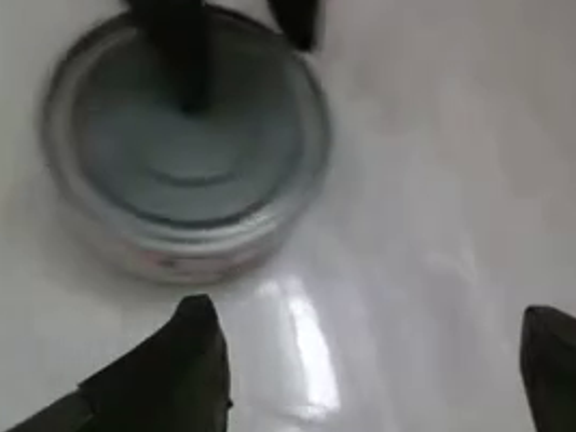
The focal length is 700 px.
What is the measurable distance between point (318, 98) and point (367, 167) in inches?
1.51

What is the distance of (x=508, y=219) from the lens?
26.0cm

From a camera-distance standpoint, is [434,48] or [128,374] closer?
[128,374]

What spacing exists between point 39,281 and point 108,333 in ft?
0.09

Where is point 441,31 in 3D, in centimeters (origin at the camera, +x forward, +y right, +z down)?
(29.1, 6.4, -7.7)

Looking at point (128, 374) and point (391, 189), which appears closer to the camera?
point (128, 374)

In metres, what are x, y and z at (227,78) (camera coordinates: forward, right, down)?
(0.223, -0.019, -0.043)

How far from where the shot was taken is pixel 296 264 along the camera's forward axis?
0.779 feet

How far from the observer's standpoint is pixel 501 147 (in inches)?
10.71

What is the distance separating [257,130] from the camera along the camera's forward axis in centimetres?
22.0

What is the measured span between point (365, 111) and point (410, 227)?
0.05 metres

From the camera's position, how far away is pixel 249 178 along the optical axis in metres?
0.21

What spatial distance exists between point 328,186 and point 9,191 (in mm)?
107

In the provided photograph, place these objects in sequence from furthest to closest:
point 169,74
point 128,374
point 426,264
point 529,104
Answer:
point 529,104
point 426,264
point 169,74
point 128,374

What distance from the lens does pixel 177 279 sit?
0.729 feet

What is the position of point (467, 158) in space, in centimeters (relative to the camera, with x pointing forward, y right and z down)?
(26.7, 6.9, -2.2)

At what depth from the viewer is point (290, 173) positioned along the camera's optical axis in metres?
0.22

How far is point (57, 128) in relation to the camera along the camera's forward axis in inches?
8.32

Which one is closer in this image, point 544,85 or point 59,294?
point 59,294

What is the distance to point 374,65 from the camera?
0.28m

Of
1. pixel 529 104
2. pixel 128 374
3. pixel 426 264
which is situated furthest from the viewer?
pixel 529 104

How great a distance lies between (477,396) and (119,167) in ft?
0.45

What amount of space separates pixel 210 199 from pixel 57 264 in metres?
0.05
